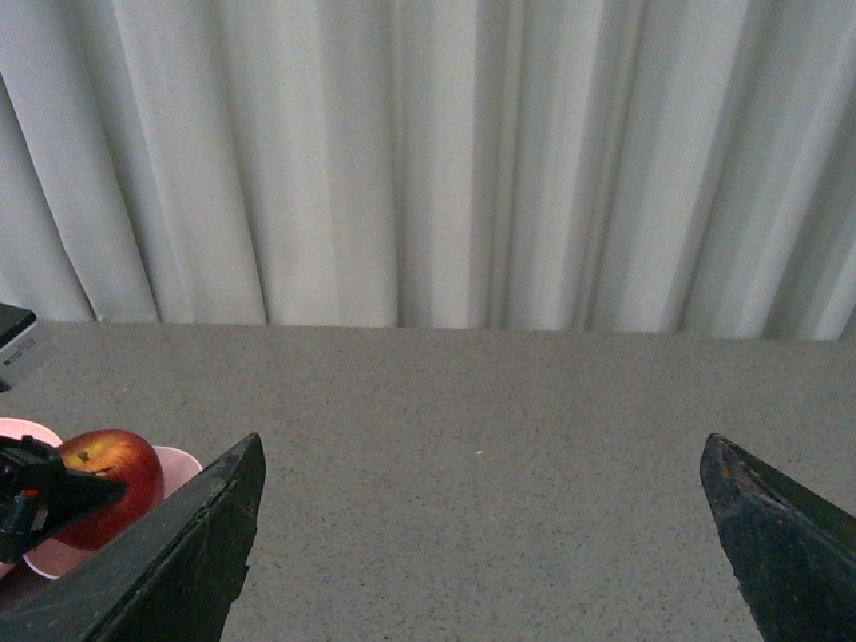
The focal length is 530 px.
After a 4 in push forward along its pointing axis, is the end effector still shy of the apple? Return JSON. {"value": true}
Which one, up or down in the camera frame, makes the tool point straight at the apple? Return JSON. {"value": "down"}
Is the apple on the gripper's right or left side? Return JSON. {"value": "left"}
